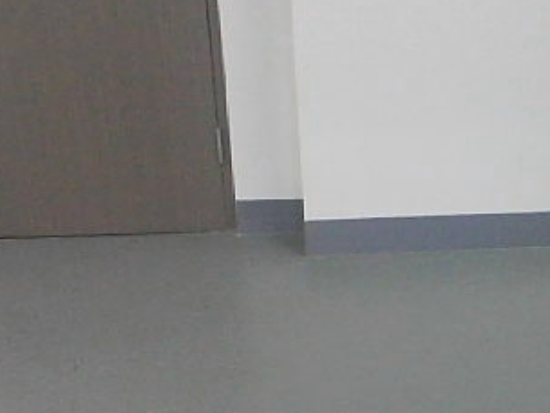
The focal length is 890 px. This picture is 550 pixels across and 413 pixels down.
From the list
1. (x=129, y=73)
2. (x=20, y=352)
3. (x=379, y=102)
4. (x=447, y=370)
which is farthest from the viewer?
(x=129, y=73)

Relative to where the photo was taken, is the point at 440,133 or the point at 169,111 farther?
the point at 169,111

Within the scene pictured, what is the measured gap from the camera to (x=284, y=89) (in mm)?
2766

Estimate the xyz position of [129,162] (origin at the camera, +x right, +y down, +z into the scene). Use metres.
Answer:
(-0.459, -0.139, 2.872)

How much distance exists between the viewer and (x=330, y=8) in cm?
245.8

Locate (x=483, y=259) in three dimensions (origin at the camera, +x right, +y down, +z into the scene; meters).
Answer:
(0.598, 0.152, 2.532)

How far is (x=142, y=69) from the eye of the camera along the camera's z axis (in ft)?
9.114

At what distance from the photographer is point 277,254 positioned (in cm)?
269.4

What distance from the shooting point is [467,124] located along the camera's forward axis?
2523 millimetres

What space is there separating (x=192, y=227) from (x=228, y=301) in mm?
584

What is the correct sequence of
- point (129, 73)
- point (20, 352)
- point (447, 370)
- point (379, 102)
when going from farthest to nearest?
1. point (129, 73)
2. point (379, 102)
3. point (20, 352)
4. point (447, 370)

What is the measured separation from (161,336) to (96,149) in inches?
34.05

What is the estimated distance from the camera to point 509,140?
2530mm

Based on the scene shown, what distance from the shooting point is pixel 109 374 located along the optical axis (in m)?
2.055

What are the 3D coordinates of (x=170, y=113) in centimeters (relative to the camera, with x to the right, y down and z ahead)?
(-32.1, -28.7, 281.4)

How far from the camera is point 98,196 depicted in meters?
2.916

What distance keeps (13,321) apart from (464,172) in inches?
51.21

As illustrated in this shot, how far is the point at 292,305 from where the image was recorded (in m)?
2.337

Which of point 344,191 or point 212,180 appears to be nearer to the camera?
point 344,191

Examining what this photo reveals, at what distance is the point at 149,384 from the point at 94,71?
116.1 cm

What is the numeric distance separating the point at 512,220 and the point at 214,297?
905 mm

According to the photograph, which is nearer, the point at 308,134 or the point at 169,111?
the point at 308,134

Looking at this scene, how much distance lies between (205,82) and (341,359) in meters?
1.104
